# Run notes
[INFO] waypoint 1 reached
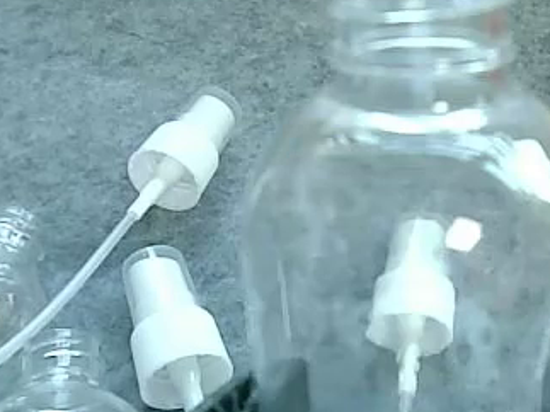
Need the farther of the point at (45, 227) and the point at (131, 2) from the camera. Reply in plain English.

The point at (131, 2), I'd say.

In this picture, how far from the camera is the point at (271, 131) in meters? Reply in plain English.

Estimated at 0.265m.

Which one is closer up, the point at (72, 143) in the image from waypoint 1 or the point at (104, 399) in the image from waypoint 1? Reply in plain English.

The point at (104, 399) in the image from waypoint 1 is closer to the camera.

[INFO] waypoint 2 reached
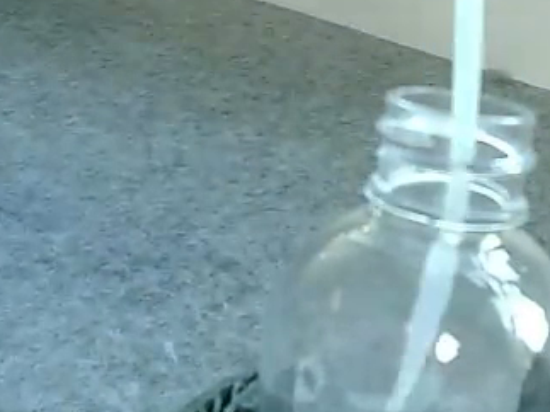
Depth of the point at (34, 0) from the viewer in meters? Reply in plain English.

It's about 0.624m away.

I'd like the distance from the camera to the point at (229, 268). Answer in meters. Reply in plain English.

Close to 0.338m.

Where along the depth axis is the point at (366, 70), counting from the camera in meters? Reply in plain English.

Close to 0.507m.

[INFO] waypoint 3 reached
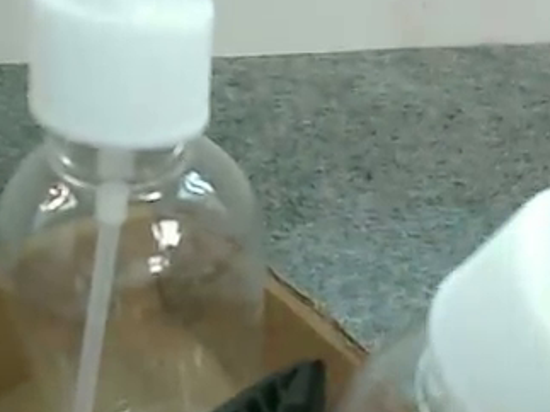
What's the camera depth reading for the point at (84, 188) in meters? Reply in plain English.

Roughly 0.113m from the viewpoint.

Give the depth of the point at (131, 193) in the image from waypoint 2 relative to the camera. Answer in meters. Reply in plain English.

The depth is 0.392m.

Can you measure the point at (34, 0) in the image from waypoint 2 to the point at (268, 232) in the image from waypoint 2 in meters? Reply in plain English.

It's about 0.359m.

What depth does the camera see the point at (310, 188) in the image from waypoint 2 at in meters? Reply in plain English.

It's about 0.389m away.

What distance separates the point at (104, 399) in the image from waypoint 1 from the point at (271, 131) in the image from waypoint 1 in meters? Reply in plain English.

My estimate is 0.105m.

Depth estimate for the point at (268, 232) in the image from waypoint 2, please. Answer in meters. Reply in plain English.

The depth is 0.359m.

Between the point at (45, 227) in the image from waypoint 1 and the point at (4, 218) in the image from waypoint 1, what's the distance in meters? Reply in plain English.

~0.014m

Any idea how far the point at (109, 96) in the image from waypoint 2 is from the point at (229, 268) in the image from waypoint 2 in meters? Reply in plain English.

About 0.190m, straight-line.

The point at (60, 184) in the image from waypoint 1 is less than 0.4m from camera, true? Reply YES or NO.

YES

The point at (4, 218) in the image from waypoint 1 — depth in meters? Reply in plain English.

0.250m, roughly.

